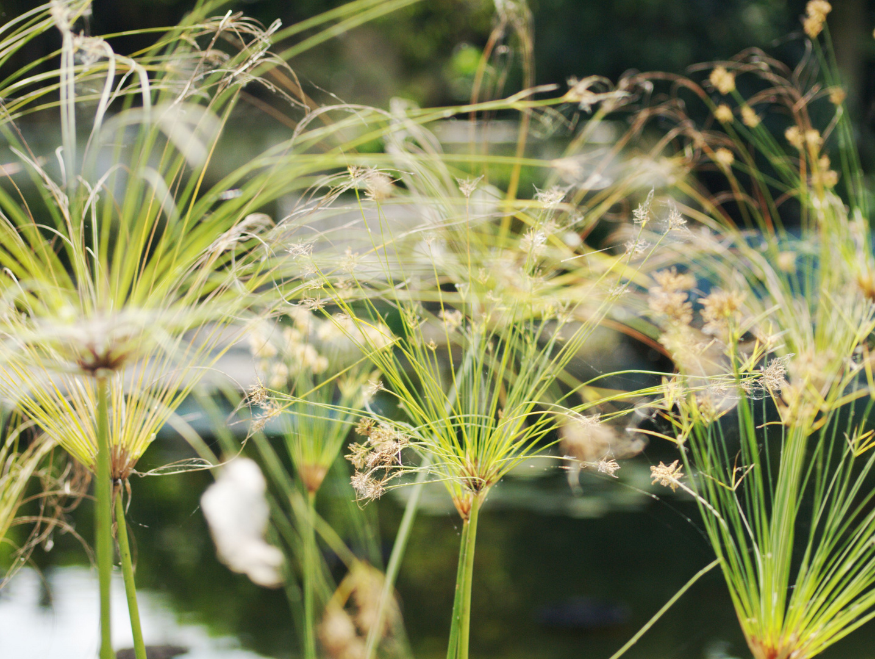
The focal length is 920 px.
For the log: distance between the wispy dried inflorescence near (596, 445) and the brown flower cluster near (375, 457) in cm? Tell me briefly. Somewhere around 28.9 centimetres.
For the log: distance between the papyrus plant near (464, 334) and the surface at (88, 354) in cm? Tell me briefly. Somewhere around 25.7 centimetres.
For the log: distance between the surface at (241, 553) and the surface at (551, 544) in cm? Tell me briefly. Somewhere around 41.6 centimetres.
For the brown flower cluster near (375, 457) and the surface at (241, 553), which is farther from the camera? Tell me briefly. The surface at (241, 553) is farther.
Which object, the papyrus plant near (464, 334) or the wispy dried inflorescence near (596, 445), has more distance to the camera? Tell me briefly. The wispy dried inflorescence is more distant.
